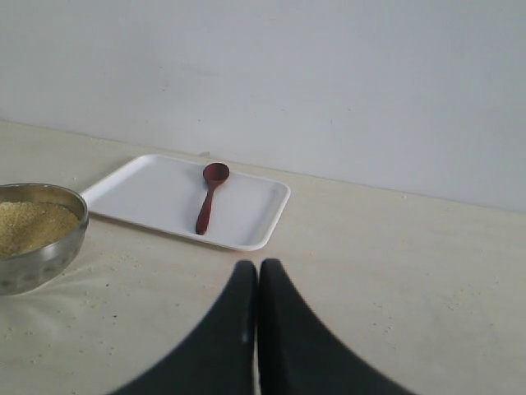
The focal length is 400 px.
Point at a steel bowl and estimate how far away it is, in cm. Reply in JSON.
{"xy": [33, 255], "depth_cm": 35.0}
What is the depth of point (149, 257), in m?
0.462
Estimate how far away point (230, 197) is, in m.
0.603
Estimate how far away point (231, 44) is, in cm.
63.1
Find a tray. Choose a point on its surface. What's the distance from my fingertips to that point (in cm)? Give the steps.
Where the fingertips would meet: pixel (259, 288), depth ≈ 12.0 cm
Tray: pixel (246, 205), depth ≈ 58.9 cm
Ahead = object depth − fingertip depth = 58.9 − 12.0 = 46.9 cm
Right of the fingertips ≈ -2.2 cm
Down from the fingertips ≈ 0.4 cm
Distance = √(ahead² + right² + down²) = √(46.9² + (-2.2)² + 0.4²) = 47.0 cm
